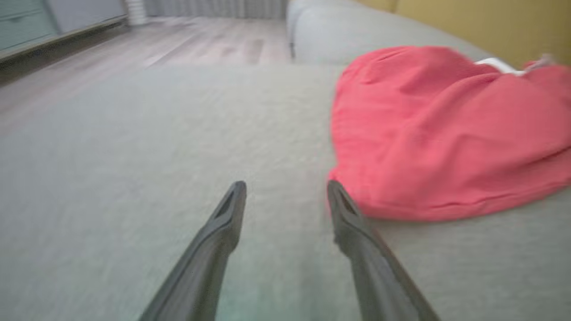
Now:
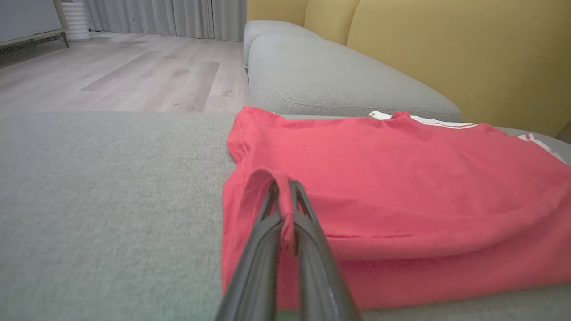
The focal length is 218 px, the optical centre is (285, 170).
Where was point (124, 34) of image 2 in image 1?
[176, 17]
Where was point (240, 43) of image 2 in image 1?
[282, 20]
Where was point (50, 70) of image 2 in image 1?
[120, 51]
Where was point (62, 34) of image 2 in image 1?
[124, 19]
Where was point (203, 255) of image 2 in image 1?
[304, 122]
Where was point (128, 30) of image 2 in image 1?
[179, 13]
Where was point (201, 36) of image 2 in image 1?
[245, 16]
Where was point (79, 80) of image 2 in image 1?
[145, 59]
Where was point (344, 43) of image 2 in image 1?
[392, 10]
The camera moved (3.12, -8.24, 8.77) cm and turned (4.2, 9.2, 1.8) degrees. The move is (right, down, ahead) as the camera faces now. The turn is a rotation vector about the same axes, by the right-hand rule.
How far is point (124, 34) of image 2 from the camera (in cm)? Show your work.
Match in image 1: (176, 17)
Lens distortion: too large to triangulate
Estimated depth ~ 263.5 cm
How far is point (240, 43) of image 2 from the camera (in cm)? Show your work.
Match in image 1: (282, 20)
Lens distortion: small
Corrected for the turn = (282, 20) rotated by (-4.2, -9.2, -1.8) degrees = (243, 41)
Parallax in x = 243 - 240 = 3 px, too small to triangulate
Estimated depth ~ 290.6 cm
